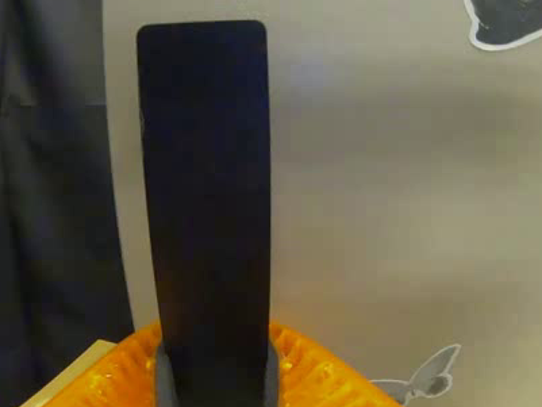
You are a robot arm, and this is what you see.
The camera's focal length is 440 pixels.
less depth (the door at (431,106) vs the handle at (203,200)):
the handle
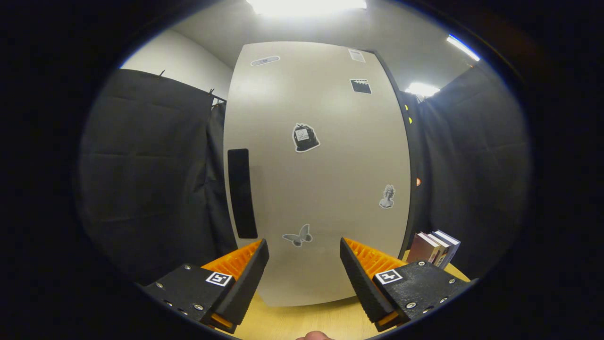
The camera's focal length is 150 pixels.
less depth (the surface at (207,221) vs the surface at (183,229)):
the surface at (183,229)
